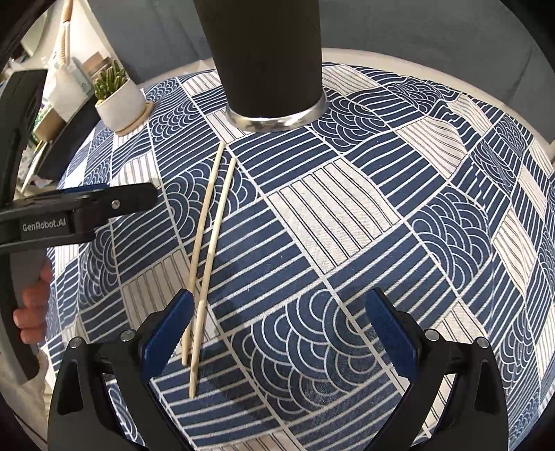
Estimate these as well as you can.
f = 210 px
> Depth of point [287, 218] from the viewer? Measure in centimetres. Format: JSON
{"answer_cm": 15.0}
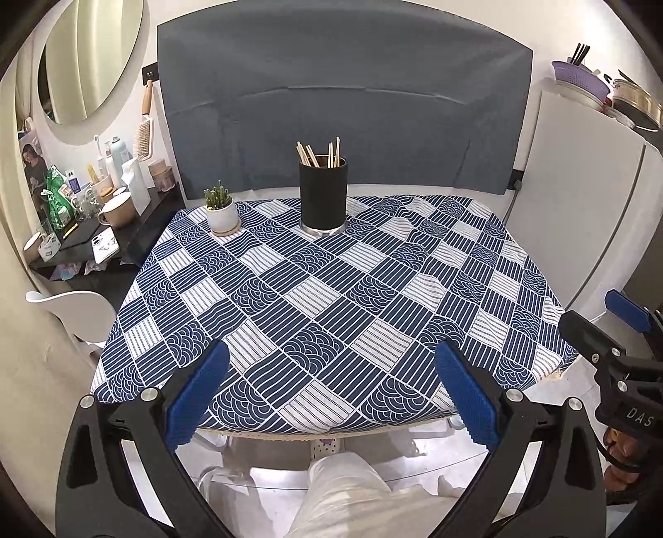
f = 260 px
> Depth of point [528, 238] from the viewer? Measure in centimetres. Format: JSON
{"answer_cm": 75.8}
